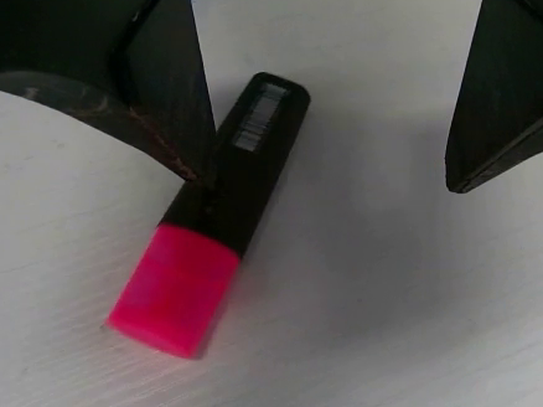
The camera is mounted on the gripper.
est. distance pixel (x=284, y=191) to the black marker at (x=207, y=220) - 33 millimeters
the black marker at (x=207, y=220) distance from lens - 149 millimeters
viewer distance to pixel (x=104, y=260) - 158 millimeters
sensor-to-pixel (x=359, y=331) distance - 143 millimeters
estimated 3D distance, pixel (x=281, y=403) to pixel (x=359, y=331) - 31 millimeters
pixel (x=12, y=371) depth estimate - 140 millimeters
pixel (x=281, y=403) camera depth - 133 millimeters
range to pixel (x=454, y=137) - 139 millimeters
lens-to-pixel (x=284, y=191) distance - 170 millimeters
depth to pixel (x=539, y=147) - 101 millimeters
